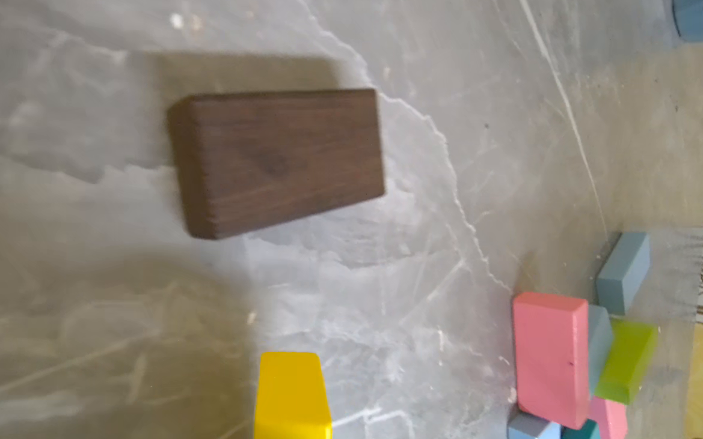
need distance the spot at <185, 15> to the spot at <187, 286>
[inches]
2.4 in
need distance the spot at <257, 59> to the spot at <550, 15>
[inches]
7.4 in
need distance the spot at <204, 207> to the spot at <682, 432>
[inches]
28.1 in
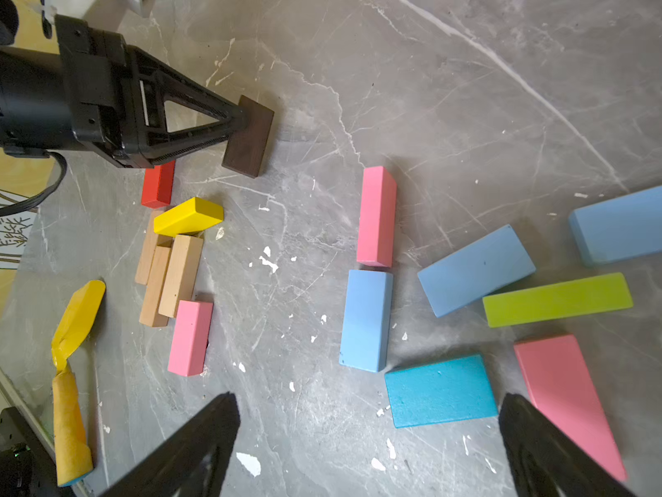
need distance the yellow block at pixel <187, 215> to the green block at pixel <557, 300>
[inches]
11.4 in
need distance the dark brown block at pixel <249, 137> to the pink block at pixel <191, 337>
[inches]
6.9 in
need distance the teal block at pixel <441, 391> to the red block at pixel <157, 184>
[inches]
13.6 in
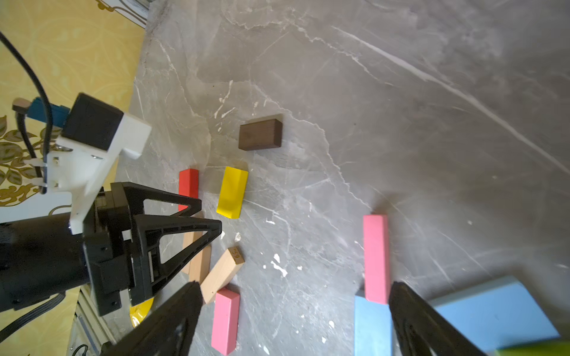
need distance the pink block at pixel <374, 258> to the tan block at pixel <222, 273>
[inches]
7.4 in
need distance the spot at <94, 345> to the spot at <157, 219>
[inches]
20.3 in
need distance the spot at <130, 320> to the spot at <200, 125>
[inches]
14.5 in
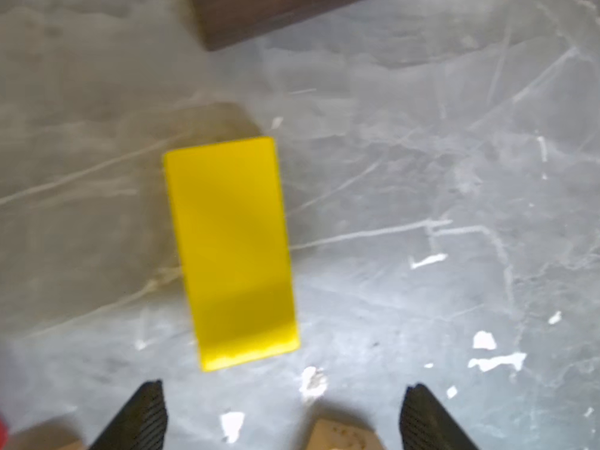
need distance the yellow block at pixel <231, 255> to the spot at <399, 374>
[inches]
3.1 in
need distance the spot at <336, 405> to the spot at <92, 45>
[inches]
5.3 in
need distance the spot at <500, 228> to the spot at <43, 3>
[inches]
6.3 in
